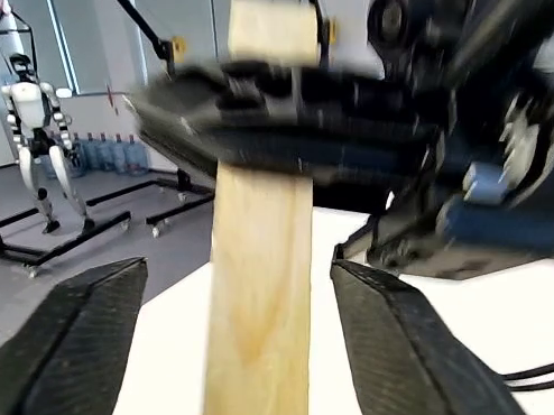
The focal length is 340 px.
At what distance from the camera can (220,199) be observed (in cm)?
10.1

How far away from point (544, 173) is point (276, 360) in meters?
0.081

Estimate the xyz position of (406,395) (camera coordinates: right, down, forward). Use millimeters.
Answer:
(23, 33, 60)

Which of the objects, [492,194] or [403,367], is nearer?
[403,367]

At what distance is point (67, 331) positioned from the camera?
0.056 meters

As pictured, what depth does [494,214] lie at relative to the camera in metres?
0.089

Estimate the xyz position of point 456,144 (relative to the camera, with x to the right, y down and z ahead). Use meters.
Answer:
(0.048, -0.017, 0.100)

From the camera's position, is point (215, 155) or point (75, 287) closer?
point (75, 287)

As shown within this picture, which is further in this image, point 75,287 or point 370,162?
point 370,162

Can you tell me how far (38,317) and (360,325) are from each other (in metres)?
0.070

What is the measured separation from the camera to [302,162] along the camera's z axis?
0.103 m

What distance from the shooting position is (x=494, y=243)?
0.289ft

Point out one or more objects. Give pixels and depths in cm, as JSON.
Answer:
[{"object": "upright pale wooden leg", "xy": [257, 306], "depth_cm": 9.5}]

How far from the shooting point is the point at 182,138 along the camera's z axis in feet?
0.346

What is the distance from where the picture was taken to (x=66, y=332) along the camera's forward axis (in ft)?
0.184

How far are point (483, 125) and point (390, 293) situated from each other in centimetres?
5.9

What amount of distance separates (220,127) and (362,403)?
0.083 meters

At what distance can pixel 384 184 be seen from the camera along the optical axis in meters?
0.111
